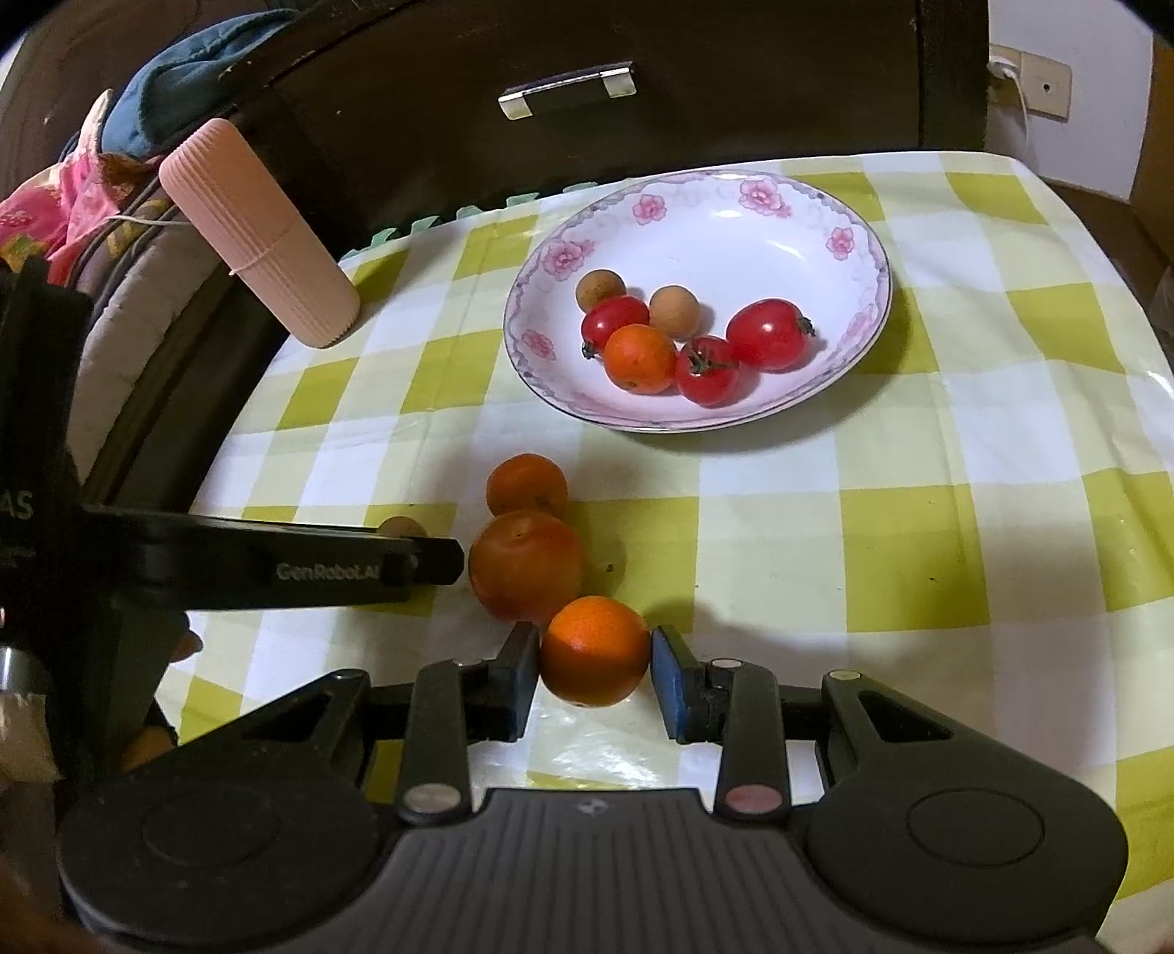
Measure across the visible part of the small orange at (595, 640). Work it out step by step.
Real size ≈ 2.9 cm
Edges: (595, 596), (595, 707)
Apparent size = 707 - 596 = 111 px
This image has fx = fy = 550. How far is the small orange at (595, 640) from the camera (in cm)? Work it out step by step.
Distance from the camera = focal length × real size / apparent size = 550 × 2.9 / 111 = 14.4 cm
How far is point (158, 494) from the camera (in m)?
0.304
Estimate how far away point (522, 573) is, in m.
0.186
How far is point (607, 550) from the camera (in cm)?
21.9
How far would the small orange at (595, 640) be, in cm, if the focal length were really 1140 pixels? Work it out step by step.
Distance from the camera = focal length × real size / apparent size = 1140 × 2.9 / 111 = 29.8 cm
